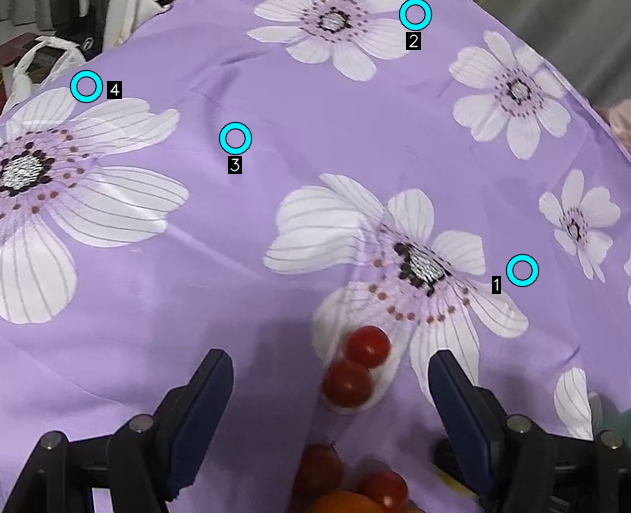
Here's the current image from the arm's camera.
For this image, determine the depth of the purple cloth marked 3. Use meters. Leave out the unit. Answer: 0.262
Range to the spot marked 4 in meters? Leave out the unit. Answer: 0.234
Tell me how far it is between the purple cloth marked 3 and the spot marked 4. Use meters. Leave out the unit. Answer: 0.162
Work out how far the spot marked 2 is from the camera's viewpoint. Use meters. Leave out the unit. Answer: 0.418
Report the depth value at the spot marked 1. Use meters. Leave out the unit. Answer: 0.331
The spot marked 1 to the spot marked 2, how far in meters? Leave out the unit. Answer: 0.414
